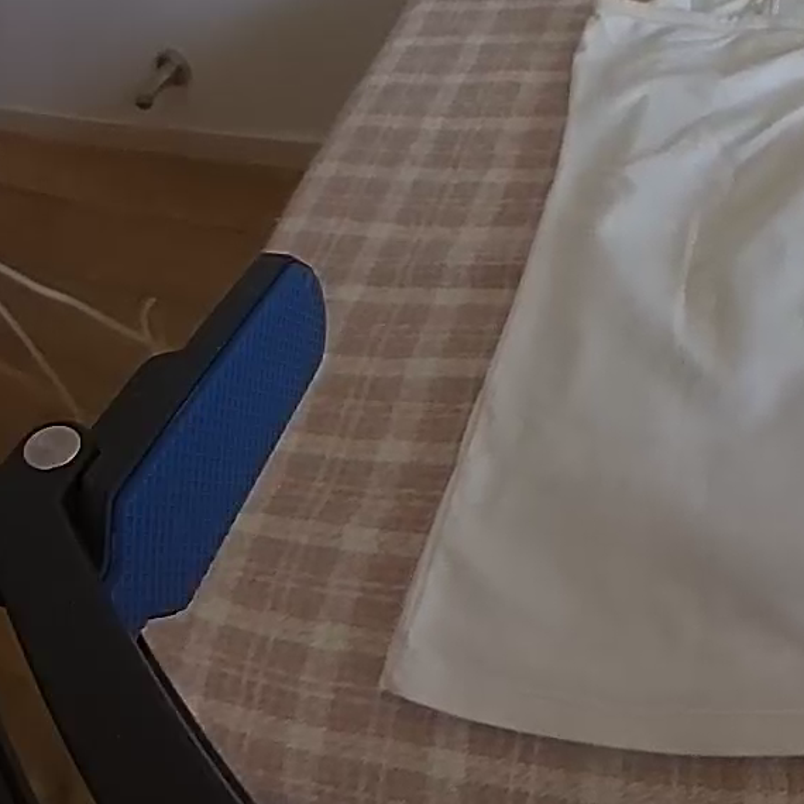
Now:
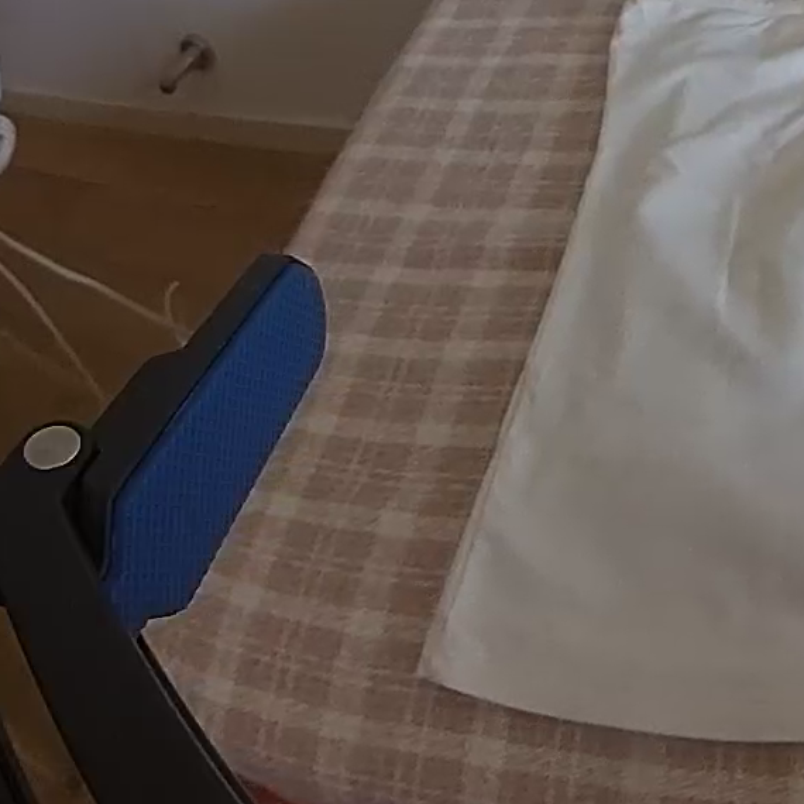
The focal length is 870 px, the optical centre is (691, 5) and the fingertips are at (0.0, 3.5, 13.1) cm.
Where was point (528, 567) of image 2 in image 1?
[486, 583]
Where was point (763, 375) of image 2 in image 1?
[719, 394]
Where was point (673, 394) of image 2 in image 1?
[629, 413]
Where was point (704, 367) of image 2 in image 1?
[660, 386]
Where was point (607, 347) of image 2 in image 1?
[564, 367]
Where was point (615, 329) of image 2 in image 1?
[572, 348]
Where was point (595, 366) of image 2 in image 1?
[552, 385]
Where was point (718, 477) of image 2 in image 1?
[674, 495]
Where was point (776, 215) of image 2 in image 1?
[733, 233]
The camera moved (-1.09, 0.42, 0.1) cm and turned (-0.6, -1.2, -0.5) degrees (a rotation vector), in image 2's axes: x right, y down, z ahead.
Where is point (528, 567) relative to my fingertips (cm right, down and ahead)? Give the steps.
Match in image 1: (486, 583)
Lens distortion: too large to triangulate
Depth by eye ≈ 23.3 cm
Right of the camera ≈ -5.2 cm
Down from the camera ≈ 18.0 cm
From the fingertips = (right, down, depth) - fingertips = (-5.2, 18.0, 23.3) - (0.0, 3.5, 13.1) = (-5.2, 14.5, 10.2) cm
Would closing now pinch that exact spot? no
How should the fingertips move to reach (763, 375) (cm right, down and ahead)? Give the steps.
Match in image 1: (719, 394)
Lens distortion: too large to triangulate
Depth by eye ≈ 29.0 cm
Right of the camera ≈ 2.6 cm
Down from the camera ≈ 13.2 cm
From the fingertips = (right, down, depth) - fingertips = (2.6, 13.2, 29.0) - (0.0, 3.5, 13.1) = (2.6, 9.7, 15.9) cm
Would closing now pinch that exact spot? no
